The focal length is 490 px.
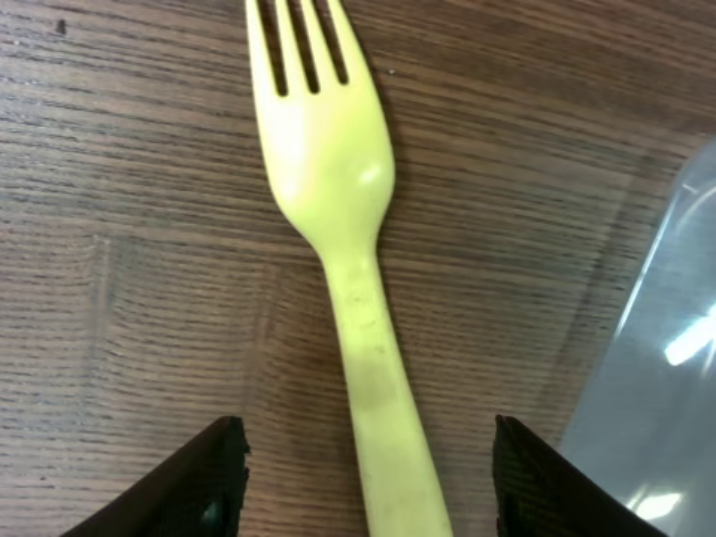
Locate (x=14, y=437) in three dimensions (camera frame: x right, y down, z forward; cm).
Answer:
(-8.0, 4.0, 11.4)

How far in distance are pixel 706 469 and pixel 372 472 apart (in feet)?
0.365

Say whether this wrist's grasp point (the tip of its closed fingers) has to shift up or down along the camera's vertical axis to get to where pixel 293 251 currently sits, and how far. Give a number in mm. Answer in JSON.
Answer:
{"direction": "up", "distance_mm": 38}

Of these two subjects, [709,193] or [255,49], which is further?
[709,193]

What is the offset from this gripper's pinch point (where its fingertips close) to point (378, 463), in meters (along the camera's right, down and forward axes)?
(0.003, 0.012, 0.018)

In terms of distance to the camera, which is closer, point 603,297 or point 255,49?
point 255,49

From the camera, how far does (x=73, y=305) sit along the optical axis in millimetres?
110

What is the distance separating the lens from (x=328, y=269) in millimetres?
112

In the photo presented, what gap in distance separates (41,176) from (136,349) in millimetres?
43

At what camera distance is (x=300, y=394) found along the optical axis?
12.2 centimetres

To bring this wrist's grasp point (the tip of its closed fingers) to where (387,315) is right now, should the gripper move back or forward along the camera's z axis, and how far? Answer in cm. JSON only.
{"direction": "forward", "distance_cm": 2.1}

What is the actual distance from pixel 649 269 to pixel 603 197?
25 millimetres

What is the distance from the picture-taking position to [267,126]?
0.103 meters

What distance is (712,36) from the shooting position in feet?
0.384

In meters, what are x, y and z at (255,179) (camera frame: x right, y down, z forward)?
(-0.023, -0.020, 0.109)

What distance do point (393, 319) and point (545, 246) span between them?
4.3 centimetres

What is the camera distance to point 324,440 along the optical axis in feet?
0.412

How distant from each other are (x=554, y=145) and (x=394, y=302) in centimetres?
5.5

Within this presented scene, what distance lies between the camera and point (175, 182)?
107 mm

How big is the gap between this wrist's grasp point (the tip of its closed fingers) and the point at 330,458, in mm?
37

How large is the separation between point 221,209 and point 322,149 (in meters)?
0.027

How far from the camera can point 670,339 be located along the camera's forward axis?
0.134 m

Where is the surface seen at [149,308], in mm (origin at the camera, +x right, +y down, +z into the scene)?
(-48, 9, 112)

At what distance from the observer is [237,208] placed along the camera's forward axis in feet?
0.362
